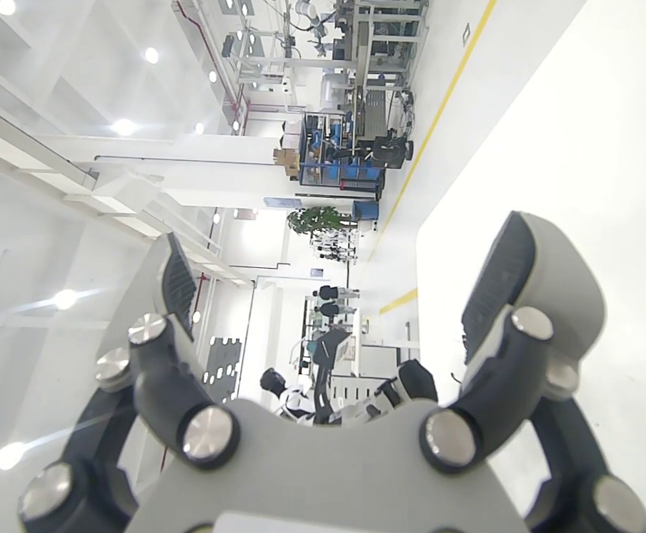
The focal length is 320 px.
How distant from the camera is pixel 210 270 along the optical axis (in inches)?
275.89

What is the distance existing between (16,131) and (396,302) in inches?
171.87

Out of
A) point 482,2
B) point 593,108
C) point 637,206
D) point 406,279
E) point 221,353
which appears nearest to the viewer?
point 637,206

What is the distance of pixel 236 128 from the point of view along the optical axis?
608.3cm

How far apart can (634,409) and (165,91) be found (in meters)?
5.773

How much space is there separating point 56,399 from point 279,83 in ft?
18.496

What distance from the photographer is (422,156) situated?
331.9 centimetres

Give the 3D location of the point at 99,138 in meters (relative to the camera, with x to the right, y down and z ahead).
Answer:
(-2.774, -1.619, 3.803)

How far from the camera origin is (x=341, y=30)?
3.634 metres

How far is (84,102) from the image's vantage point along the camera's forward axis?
12.063 ft

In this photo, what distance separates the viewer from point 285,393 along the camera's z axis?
3.261 metres

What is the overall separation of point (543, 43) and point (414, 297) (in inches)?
103.65

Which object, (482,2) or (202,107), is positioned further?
(202,107)

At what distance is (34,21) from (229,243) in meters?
4.859

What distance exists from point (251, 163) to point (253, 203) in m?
0.740

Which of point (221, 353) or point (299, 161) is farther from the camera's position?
point (221, 353)

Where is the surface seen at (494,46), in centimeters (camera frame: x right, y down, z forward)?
(108.9, -139.5, 176.1)

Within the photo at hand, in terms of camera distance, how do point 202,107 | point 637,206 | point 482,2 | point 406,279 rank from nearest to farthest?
point 637,206, point 482,2, point 406,279, point 202,107

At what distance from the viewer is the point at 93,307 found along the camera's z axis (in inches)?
188.78

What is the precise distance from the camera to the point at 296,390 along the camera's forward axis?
3.192 m

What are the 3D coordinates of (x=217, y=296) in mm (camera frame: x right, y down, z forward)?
(-2390, 577, 7557)

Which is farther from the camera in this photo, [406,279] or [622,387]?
[406,279]

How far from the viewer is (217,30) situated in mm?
5076
